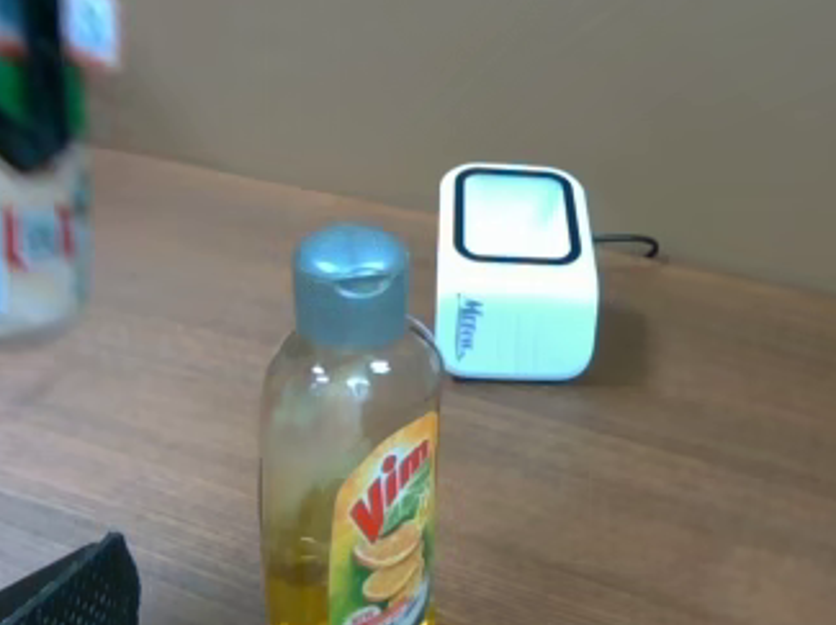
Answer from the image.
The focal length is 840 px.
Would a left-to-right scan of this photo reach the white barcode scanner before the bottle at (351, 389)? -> No.
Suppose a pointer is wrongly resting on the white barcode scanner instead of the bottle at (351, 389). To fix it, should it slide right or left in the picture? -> Left.
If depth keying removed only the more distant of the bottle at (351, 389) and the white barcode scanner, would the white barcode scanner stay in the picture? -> No.
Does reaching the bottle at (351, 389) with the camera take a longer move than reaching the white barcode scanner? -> No.
